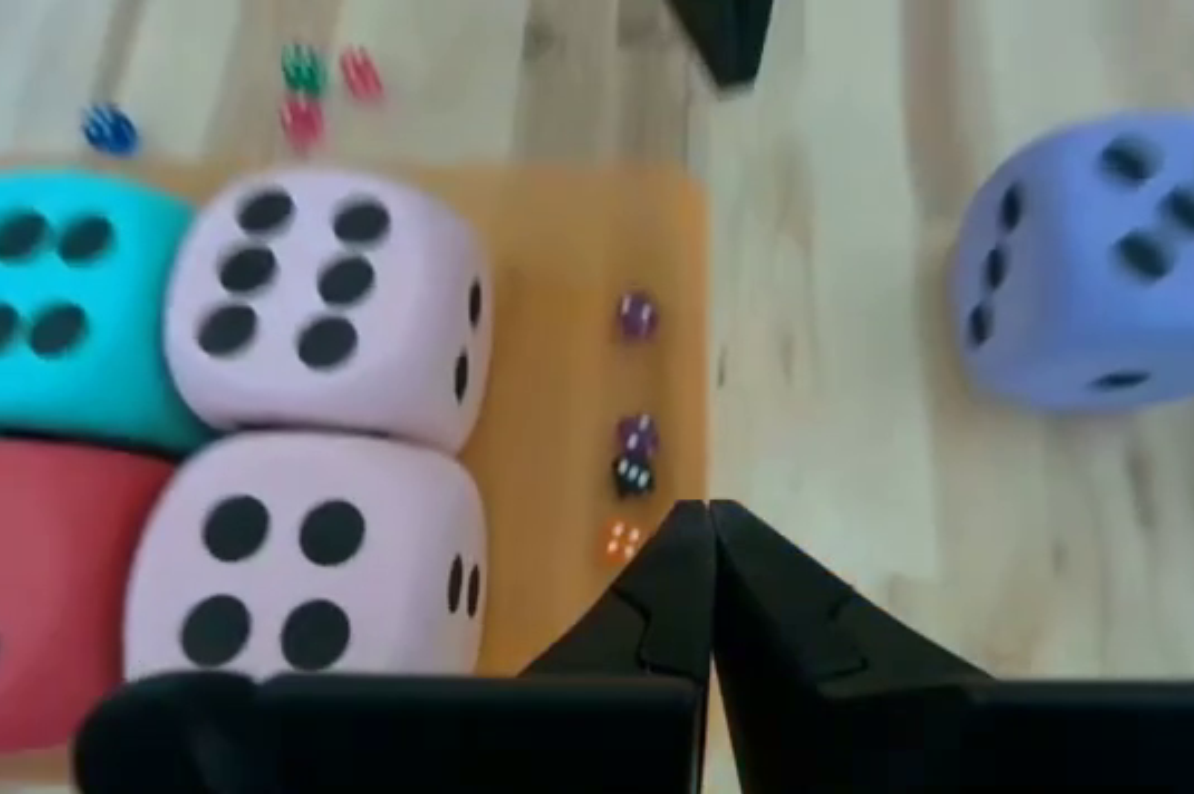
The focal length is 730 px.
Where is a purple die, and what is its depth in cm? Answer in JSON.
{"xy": [1137, 266], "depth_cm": 21.5}
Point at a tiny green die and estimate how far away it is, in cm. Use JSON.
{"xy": [304, 68], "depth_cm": 31.7}
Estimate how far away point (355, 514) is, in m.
0.189
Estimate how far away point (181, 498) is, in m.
0.191
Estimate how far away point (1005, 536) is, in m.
0.271
